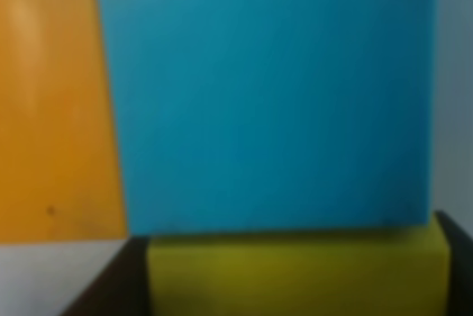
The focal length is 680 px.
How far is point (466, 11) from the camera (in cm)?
13.5
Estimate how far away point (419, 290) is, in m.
0.10
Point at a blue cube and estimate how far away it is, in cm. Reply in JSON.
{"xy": [267, 66], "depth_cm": 8.7}
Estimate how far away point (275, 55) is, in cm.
8.6
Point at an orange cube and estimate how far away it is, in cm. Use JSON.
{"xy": [9, 90], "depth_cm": 9.4}
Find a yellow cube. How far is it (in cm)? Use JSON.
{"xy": [294, 290], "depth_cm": 10.2}
